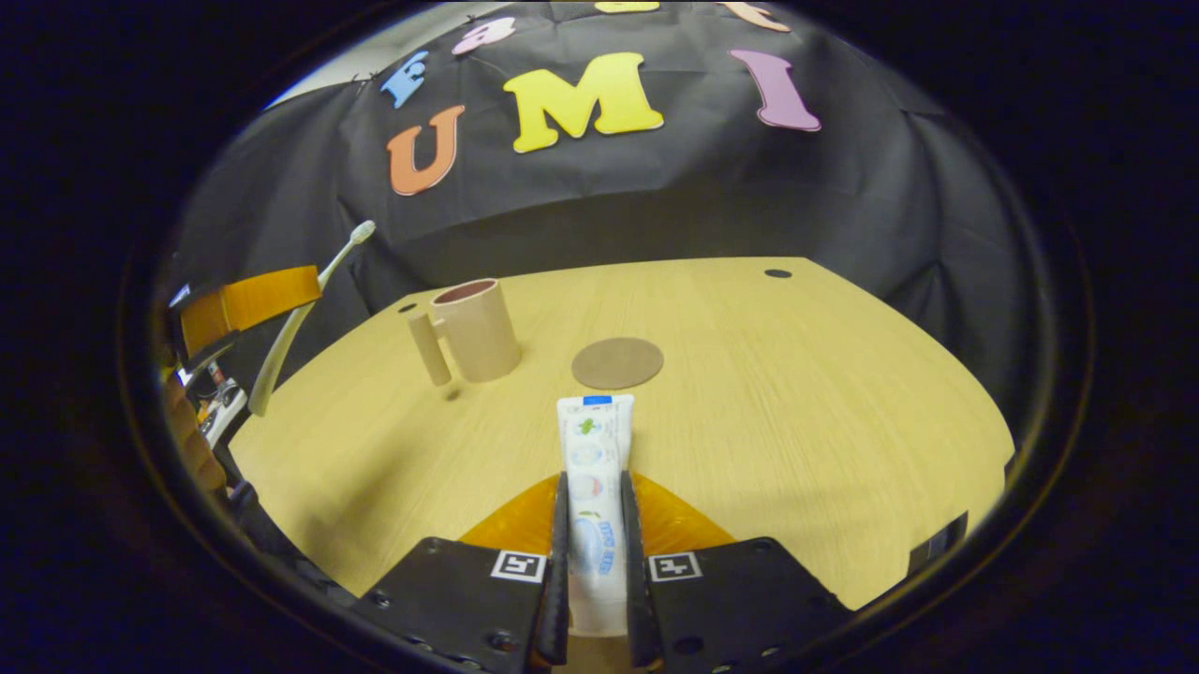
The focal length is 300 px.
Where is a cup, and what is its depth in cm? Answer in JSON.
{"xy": [472, 324], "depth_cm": 27.4}
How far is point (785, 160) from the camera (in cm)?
43.4
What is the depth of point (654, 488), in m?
0.124
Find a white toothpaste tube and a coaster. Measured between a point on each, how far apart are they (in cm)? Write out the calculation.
White toothpaste tube: pixel (597, 415), depth: about 15.3 cm
Coaster: pixel (618, 363), depth: about 30.3 cm
Offset in the image plane: about 2.7 cm
Depth offset = 30.3 - 15.3 = 15.0 cm
Distance = sqrt(offset in the image plane^2 + depth offset^2) = sqrt(2.7^2 + 15.0^2) = 15.2 cm
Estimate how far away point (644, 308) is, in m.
0.418
